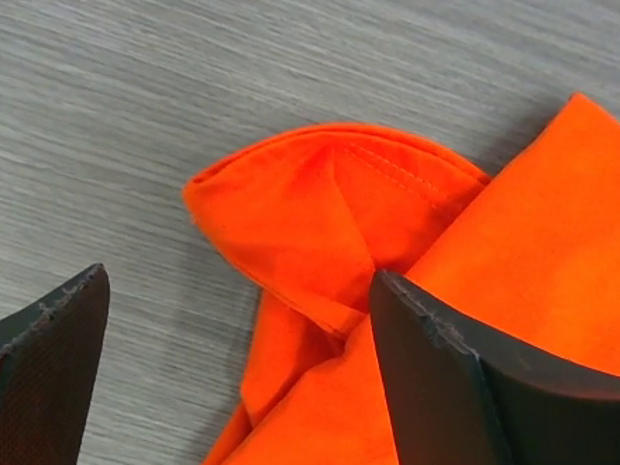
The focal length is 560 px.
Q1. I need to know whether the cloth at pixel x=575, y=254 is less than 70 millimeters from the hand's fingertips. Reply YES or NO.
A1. NO

